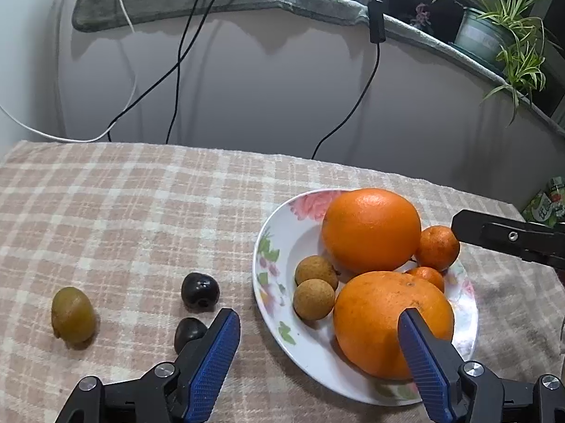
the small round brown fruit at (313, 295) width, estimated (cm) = 2.5
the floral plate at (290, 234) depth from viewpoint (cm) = 20.7
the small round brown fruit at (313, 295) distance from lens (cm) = 16.7
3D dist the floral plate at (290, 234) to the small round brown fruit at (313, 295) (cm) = 5.6
